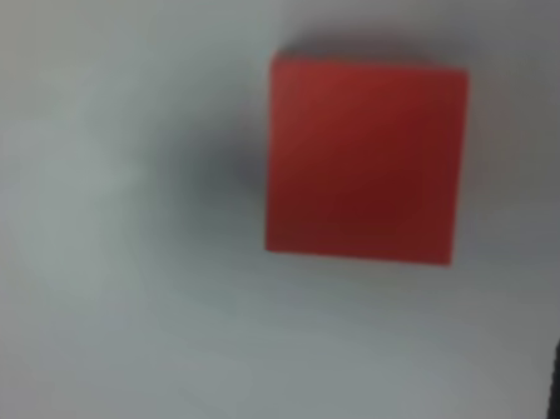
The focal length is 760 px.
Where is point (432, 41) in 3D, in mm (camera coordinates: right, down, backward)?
(36, -40, -183)

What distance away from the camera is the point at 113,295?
0.642 feet

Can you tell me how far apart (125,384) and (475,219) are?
9.9cm

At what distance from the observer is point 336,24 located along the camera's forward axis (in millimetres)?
182

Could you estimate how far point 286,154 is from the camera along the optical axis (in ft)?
0.504

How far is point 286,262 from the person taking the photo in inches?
7.61

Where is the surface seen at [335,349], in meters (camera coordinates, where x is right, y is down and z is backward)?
(0.014, 0.036, -0.198)

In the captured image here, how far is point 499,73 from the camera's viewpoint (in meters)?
0.184

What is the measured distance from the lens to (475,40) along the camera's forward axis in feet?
0.598

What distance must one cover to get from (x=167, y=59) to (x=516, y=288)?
103 millimetres

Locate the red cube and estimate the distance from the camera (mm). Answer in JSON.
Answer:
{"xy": [365, 158], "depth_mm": 153}

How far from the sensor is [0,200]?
191 millimetres

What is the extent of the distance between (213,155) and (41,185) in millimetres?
44

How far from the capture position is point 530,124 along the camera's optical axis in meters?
0.186

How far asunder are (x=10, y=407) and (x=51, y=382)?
1.3 centimetres
